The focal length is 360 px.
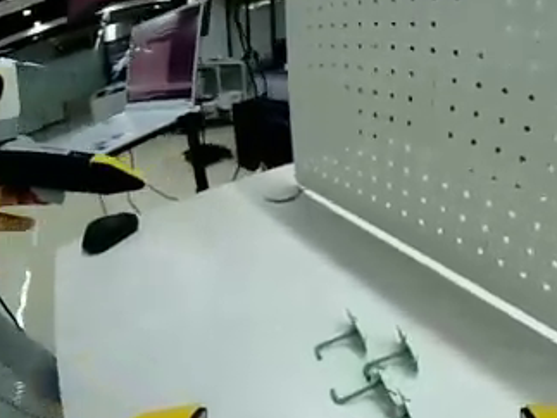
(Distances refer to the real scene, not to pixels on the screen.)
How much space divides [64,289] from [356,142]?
0.428 metres

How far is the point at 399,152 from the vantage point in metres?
0.369

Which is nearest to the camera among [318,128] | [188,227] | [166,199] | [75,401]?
[75,401]

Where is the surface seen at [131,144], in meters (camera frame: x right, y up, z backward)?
(-0.287, 0.126, -0.659)

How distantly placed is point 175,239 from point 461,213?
1.221ft

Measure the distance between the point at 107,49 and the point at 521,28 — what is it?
6.006 m

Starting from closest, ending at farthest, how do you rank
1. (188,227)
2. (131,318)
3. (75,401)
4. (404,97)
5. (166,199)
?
(75,401) < (404,97) < (131,318) < (188,227) < (166,199)

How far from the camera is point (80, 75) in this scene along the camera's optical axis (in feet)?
16.040

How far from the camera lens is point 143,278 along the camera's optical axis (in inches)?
16.70

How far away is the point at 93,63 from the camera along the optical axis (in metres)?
4.908

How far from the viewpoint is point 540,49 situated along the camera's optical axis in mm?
197

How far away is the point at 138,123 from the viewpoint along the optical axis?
0.771 metres

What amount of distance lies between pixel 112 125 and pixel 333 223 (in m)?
0.648

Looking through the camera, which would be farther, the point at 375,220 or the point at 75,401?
the point at 375,220

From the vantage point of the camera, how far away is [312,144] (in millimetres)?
519

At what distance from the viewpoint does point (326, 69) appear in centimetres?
43.7

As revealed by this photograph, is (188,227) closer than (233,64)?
Yes

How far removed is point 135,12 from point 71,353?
231.30 inches

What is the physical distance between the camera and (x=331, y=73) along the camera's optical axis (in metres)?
0.430

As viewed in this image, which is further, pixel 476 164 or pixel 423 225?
pixel 423 225

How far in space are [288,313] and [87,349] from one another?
220mm

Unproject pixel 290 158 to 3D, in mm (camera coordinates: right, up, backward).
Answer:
(83, 378, -2702)

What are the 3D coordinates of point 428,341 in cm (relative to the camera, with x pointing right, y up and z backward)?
(12.6, -11.4, -27.9)
